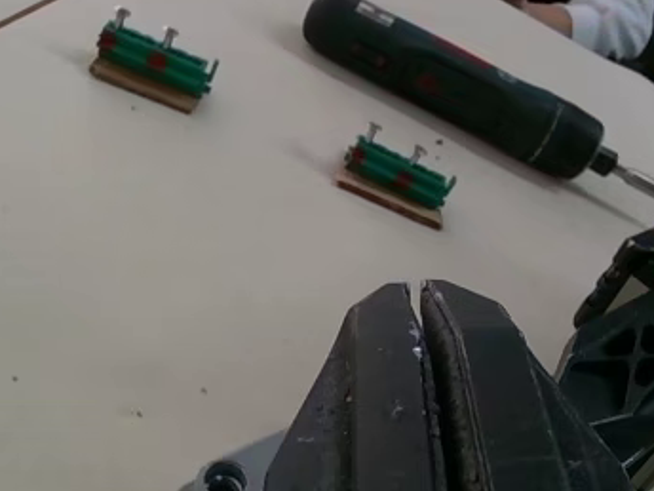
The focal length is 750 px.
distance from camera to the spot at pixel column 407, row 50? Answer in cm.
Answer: 39.9 cm.
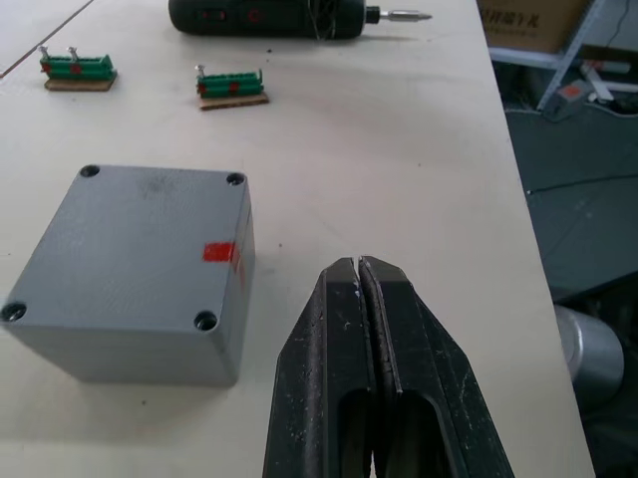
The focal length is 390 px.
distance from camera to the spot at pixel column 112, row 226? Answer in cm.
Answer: 15.0 cm.
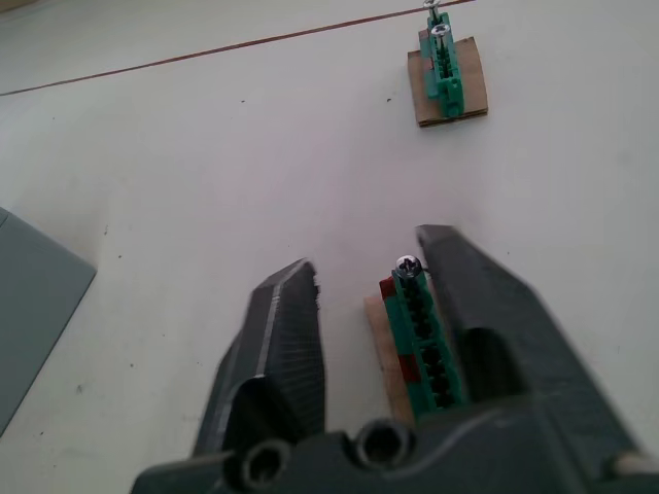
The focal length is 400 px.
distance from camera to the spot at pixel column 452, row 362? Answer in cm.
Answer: 9.5 cm.
